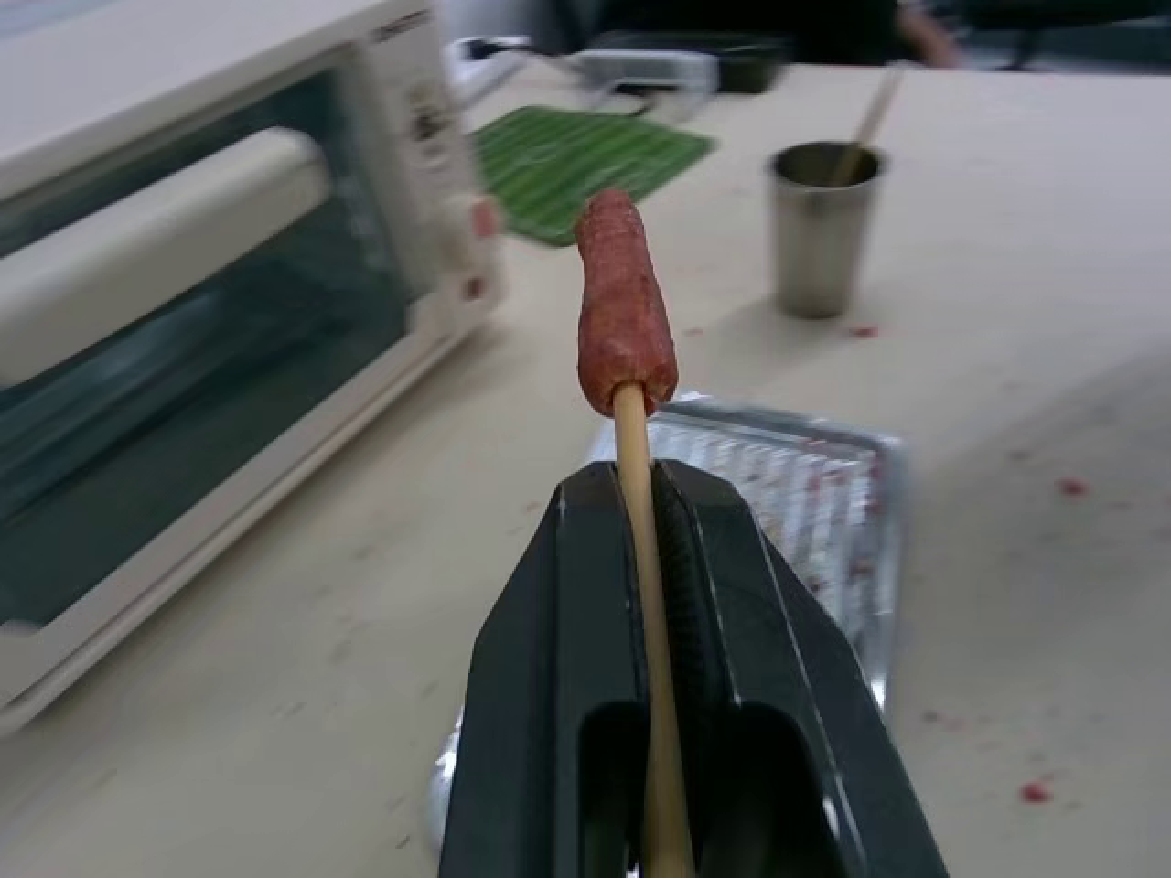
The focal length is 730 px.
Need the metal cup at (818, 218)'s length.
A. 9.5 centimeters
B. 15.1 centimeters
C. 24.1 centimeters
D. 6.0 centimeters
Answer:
A. 9.5 centimeters
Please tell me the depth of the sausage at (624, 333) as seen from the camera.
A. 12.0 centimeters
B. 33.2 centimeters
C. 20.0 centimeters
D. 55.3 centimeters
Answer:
A. 12.0 centimeters
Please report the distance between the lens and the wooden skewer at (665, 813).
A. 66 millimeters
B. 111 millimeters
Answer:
A. 66 millimeters
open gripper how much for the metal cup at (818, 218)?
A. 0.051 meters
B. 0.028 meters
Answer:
A. 0.051 meters
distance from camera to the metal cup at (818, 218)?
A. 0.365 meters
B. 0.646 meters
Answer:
A. 0.365 meters
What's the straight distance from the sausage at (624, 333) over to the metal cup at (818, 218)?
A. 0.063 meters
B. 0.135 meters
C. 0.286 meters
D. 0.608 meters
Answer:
C. 0.286 meters
